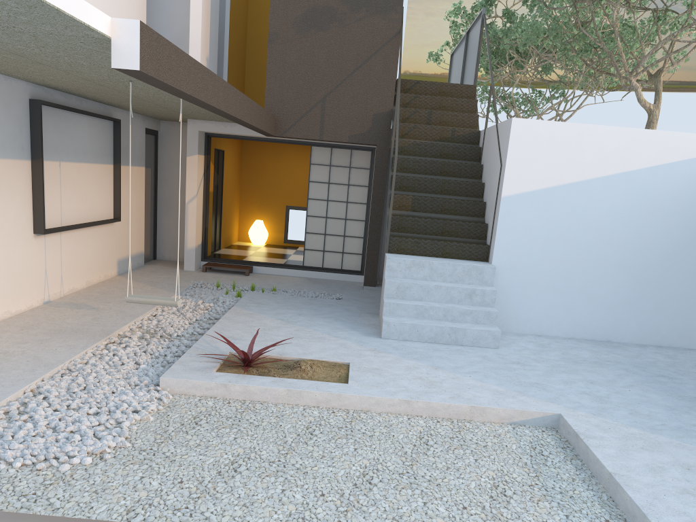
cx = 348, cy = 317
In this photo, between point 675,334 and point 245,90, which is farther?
point 245,90

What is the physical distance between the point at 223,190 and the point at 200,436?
7.52 m

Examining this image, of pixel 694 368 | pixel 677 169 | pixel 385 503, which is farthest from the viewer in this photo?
pixel 677 169

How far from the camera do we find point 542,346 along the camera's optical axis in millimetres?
6117

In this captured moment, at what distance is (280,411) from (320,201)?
5.61m

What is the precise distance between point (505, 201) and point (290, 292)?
317cm

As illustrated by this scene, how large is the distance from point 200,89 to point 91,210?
3.35 m

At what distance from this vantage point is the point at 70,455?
10.7ft

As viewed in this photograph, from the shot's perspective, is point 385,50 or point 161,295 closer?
point 161,295

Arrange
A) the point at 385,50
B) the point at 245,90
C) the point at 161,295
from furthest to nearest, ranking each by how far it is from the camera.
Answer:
the point at 245,90, the point at 385,50, the point at 161,295

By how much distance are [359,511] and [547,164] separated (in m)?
4.57

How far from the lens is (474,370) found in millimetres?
5134

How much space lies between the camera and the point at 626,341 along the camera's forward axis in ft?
21.7

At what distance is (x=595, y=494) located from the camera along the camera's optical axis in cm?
339

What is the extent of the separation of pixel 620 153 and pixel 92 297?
5931mm

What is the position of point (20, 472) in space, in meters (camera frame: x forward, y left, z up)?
(3.09, 1.69, -0.80)

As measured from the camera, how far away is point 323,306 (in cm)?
710

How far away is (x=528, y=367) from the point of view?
211 inches

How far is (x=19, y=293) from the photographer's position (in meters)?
5.84

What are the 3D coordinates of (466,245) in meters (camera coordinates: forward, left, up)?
(6.60, -1.31, 0.79)

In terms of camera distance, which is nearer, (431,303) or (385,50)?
(431,303)

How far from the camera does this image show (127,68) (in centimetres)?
330

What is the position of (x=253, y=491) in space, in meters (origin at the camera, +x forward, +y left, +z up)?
(3.11, 0.49, -0.90)
